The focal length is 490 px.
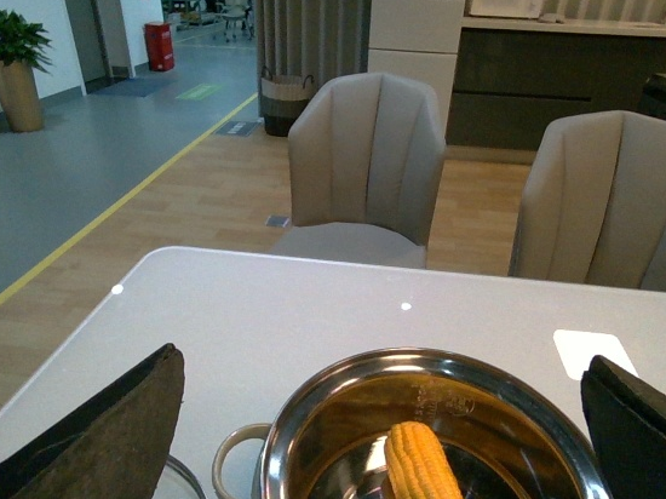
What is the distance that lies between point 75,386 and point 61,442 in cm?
58.1

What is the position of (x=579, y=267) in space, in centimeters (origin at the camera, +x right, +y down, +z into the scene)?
(62.1, 4.4, 120.6)

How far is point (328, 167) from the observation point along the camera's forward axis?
1.54 m

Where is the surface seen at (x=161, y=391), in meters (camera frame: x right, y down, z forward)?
(-0.031, 0.026, 0.088)

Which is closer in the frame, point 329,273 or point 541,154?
point 329,273

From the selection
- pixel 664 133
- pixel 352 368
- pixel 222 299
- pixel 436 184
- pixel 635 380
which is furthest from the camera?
pixel 436 184

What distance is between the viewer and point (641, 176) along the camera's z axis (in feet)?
3.60

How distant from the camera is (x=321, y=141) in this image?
147.4 centimetres

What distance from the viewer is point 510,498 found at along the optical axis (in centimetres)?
39.1

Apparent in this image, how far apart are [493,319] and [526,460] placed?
341 millimetres

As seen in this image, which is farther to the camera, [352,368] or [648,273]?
[648,273]

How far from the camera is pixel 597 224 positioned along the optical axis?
1159 mm

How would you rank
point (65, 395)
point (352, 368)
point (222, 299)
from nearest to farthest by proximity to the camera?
point (352, 368) → point (65, 395) → point (222, 299)

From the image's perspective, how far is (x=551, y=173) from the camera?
1087mm

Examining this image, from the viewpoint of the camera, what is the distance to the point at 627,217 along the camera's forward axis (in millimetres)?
1137

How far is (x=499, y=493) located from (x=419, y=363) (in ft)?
0.42

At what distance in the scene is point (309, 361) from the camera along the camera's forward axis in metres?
0.62

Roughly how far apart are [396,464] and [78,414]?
311 millimetres

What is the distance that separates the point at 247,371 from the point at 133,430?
540 millimetres

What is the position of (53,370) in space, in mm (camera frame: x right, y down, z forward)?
(-345, 149, 591)

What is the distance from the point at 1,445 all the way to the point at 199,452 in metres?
0.20

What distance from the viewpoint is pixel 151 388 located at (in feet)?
0.28
